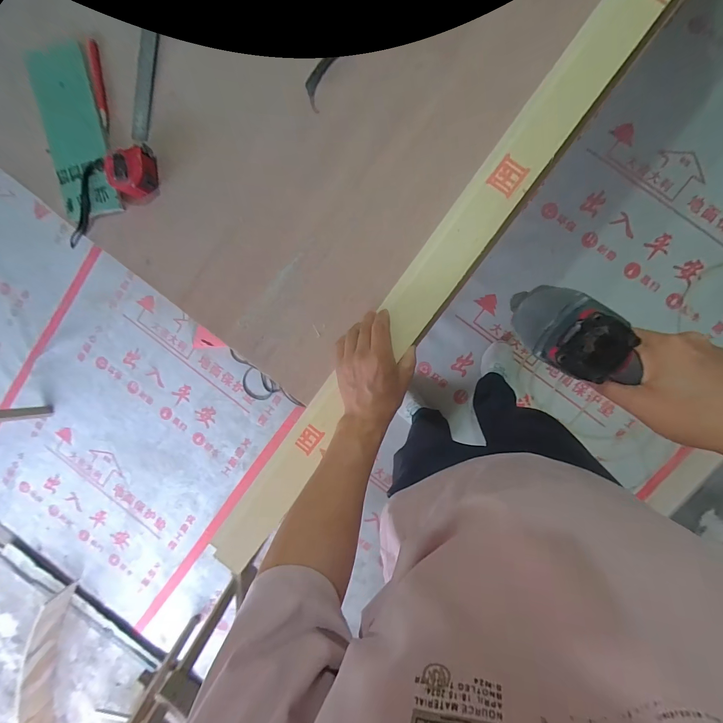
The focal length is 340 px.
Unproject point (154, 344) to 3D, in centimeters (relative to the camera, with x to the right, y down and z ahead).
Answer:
(-90.1, -7.6, 146.1)

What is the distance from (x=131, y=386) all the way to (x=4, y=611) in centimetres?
109.1

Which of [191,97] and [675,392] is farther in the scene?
[191,97]

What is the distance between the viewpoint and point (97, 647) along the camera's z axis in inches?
52.98

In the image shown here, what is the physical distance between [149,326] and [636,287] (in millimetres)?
1852

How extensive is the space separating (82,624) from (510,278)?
83.53 inches

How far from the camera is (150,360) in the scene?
143.9 cm

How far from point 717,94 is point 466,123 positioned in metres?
1.19

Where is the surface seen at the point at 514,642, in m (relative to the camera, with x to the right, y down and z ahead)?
(0.089, 0.164, 0.195)

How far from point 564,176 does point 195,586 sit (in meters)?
2.05

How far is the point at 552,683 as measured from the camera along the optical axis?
17.1 cm

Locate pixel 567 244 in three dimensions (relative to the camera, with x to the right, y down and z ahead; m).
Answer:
(0.700, -0.399, 1.140)

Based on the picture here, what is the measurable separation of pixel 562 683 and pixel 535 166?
1.615ft

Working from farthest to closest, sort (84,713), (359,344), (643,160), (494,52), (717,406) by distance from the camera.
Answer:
(84,713), (643,160), (494,52), (359,344), (717,406)

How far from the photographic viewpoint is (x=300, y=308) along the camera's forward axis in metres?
0.51

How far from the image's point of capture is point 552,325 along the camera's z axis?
27.3 centimetres

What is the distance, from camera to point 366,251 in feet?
1.64

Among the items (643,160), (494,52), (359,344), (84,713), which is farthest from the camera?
(84,713)

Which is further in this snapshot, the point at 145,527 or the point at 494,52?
the point at 145,527

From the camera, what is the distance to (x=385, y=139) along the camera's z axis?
1.572 ft

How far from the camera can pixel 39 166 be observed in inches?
21.92

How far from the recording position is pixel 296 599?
27.9 cm

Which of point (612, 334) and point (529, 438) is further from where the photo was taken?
point (529, 438)
